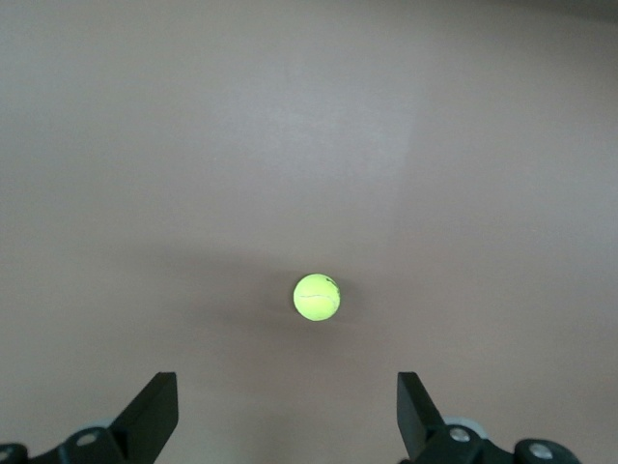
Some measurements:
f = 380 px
The approach-axis offset between the TCP and the yellow-green tennis ball at (316, 292) is 35 cm.
In the photo, the yellow-green tennis ball at (316, 292) is found to the right of the gripper.
